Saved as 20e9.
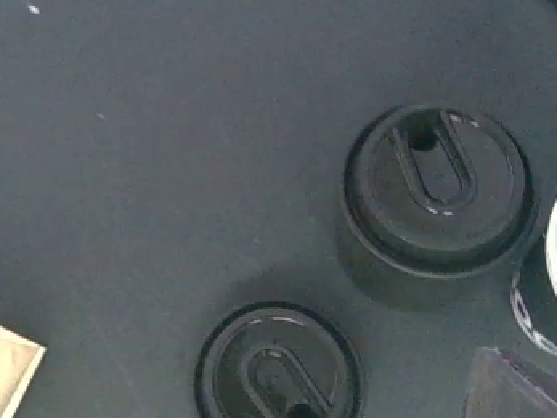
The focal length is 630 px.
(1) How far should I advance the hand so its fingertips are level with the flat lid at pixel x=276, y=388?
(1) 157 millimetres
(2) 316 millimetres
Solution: (1) 157 millimetres
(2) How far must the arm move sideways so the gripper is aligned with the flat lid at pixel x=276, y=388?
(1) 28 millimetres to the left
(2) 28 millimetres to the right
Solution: (2) 28 millimetres to the right
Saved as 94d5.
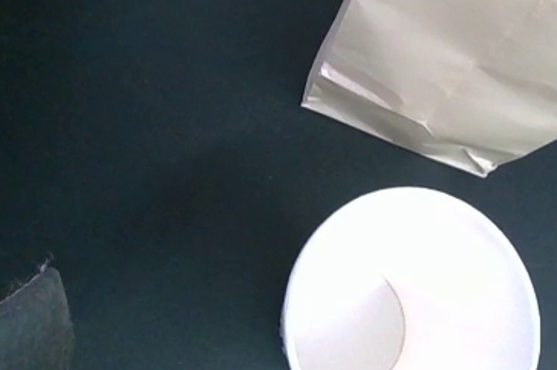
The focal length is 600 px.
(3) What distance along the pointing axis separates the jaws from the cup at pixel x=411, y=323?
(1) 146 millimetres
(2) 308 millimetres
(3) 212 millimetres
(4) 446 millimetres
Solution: (1) 146 millimetres
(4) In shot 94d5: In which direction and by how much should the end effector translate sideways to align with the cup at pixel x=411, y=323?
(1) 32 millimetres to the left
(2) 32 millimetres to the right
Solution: (2) 32 millimetres to the right
